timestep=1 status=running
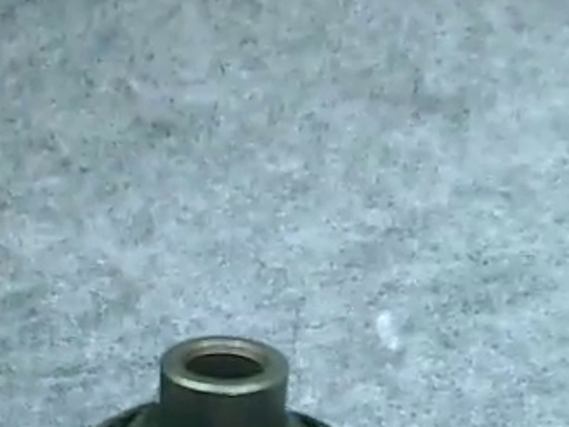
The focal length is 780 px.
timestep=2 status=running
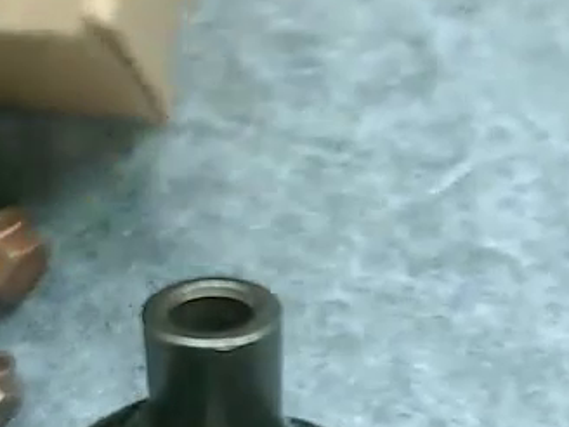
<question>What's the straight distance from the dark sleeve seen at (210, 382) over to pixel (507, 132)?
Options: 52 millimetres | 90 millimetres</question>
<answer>90 millimetres</answer>
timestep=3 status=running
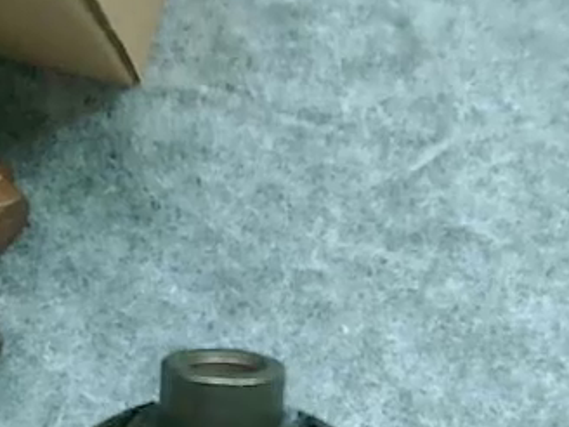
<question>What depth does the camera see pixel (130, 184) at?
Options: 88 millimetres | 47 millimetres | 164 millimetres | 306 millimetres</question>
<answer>164 millimetres</answer>
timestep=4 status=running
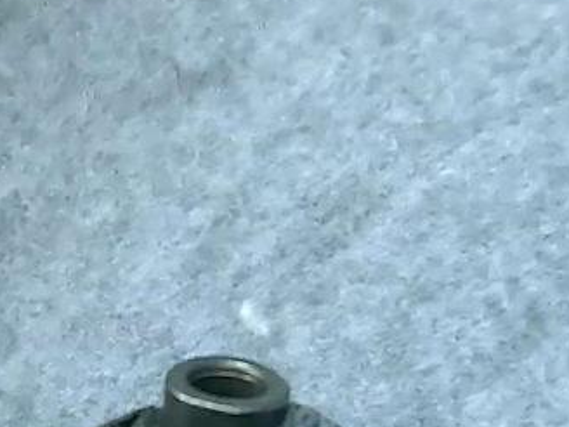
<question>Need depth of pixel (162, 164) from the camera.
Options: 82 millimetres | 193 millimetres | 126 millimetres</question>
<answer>193 millimetres</answer>
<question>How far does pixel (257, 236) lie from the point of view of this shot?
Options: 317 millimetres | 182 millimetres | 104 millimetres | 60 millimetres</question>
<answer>182 millimetres</answer>
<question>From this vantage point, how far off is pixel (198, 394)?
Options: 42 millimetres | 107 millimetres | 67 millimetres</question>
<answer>107 millimetres</answer>
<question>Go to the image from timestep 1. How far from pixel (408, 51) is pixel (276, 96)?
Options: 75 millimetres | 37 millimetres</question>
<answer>37 millimetres</answer>
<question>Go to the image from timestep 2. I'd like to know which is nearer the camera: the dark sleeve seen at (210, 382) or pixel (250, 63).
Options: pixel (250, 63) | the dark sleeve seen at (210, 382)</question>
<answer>the dark sleeve seen at (210, 382)</answer>
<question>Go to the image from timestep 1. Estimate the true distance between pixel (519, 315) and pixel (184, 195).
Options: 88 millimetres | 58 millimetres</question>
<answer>88 millimetres</answer>
